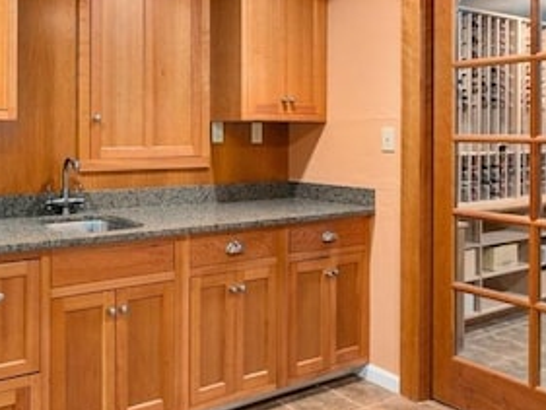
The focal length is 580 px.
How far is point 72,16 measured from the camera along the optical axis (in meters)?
2.70

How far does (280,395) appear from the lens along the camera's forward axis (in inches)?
123

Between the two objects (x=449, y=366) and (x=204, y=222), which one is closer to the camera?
(x=204, y=222)

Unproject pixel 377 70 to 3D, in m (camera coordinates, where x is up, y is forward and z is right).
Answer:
(0.72, 3.19, 0.53)

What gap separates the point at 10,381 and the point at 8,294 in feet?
1.07

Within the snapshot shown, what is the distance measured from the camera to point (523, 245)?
9.23 ft

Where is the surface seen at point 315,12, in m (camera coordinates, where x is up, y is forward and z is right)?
(1.10, 3.34, 0.23)

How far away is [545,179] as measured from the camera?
8.91 feet

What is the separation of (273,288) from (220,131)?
98cm

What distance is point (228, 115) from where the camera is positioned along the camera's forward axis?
3135 millimetres

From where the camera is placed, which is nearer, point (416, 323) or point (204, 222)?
point (204, 222)

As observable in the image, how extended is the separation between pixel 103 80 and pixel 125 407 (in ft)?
5.06

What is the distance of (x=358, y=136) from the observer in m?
3.33

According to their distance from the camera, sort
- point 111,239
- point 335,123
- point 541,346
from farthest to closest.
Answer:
point 335,123
point 541,346
point 111,239

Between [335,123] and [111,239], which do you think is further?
[335,123]

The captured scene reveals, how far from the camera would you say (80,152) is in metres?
2.80

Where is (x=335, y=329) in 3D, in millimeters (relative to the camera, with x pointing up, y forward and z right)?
(-630, 3208, 291)

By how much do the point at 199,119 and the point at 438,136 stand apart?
1220 millimetres

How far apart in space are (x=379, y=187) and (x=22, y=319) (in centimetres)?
195

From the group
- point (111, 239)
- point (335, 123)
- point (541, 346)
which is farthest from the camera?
point (335, 123)

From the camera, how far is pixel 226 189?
341 cm

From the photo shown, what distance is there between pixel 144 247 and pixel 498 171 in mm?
1632

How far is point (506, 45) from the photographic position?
278 cm
